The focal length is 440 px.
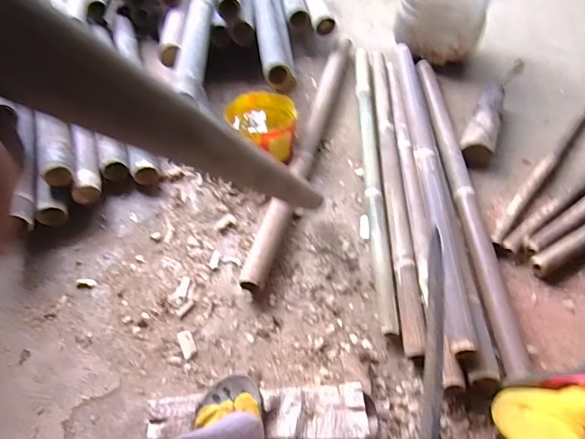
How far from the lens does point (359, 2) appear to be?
1.378m

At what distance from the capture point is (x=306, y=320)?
736 millimetres

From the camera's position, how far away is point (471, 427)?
62.7 cm

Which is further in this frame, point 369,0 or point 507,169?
point 369,0

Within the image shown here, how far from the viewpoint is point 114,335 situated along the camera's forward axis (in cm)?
72.2

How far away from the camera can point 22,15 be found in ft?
0.567

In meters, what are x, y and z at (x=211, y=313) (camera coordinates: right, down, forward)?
(-0.138, 0.159, 0.743)

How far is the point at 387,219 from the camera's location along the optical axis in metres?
0.829

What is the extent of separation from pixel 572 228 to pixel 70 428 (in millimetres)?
904

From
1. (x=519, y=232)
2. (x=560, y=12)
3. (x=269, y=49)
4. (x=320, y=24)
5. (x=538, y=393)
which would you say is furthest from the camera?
(x=560, y=12)

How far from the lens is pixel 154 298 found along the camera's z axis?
2.485 feet

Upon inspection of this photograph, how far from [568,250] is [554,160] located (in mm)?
248

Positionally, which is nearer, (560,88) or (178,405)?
(178,405)

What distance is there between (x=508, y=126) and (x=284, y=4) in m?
0.656

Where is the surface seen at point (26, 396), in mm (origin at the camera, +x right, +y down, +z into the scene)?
(-397, 264, 654)

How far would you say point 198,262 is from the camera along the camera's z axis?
2.638ft

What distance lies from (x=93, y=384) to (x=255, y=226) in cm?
37.9

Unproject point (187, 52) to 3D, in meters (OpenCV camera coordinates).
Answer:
(-0.210, -0.334, 0.878)

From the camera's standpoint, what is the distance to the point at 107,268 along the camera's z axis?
0.791 meters

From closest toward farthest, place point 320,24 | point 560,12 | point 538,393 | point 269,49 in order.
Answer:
point 538,393 < point 269,49 < point 320,24 < point 560,12

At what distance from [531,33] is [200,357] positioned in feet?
4.224

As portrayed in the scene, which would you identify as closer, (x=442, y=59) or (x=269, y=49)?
(x=269, y=49)

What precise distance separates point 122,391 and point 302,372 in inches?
10.88
